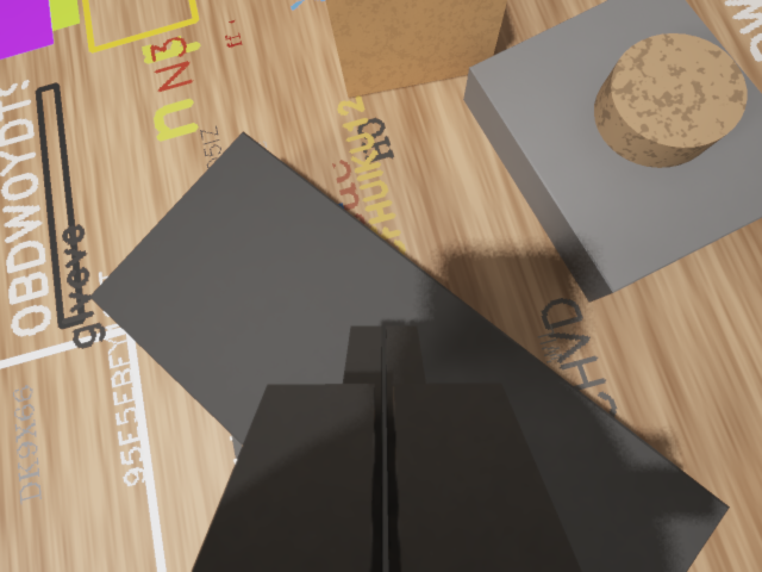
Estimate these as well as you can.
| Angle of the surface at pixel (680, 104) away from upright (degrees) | 90 degrees |
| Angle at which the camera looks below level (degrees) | 78 degrees |
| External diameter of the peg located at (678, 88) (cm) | 4.0cm |
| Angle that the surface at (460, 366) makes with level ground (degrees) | 0 degrees |
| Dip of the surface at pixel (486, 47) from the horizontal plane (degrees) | 90 degrees |
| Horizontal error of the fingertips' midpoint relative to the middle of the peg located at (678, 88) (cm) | 12.2cm |
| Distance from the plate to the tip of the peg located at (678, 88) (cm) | 1.3cm |
